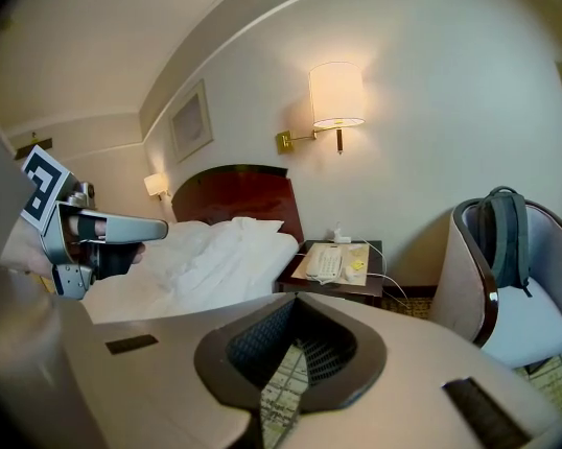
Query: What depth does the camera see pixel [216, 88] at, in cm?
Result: 101.5 cm
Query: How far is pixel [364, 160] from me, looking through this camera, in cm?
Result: 74.9 cm
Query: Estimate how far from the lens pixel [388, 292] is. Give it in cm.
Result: 98.4 cm
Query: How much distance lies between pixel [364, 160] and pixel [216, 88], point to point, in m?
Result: 1.298 m
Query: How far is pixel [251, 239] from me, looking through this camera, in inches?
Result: 36.9 in
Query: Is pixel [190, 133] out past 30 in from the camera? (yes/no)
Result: yes
